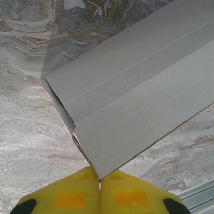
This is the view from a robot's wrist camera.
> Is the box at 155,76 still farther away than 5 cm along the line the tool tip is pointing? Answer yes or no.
no
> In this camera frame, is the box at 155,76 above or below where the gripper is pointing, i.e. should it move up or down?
up
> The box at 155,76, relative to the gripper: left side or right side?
right
